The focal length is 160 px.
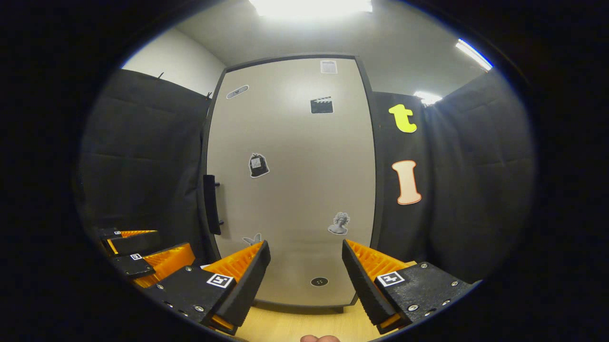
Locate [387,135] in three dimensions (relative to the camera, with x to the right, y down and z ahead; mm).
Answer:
(654, -358, 1057)

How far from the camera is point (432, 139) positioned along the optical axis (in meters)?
0.72

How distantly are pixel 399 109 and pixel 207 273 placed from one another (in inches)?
56.96

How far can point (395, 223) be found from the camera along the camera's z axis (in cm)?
89.3

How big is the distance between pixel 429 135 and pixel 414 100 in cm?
39.6

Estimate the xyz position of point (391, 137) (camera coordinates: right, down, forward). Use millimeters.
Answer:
(681, -340, 1044)

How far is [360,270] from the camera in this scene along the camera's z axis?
0.09 meters

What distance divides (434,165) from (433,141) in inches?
6.91

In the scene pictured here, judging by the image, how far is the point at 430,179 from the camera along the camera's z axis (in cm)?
72.5

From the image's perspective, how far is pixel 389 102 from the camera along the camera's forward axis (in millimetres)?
1053

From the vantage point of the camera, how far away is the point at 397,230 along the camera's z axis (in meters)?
0.87

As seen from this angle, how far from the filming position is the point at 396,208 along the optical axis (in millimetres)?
911

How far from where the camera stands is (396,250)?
32.64 inches

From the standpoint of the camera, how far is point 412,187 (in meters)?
0.84

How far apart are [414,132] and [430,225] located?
74.6 centimetres

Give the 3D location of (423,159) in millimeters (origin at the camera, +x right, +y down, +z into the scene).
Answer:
(788, -113, 794)
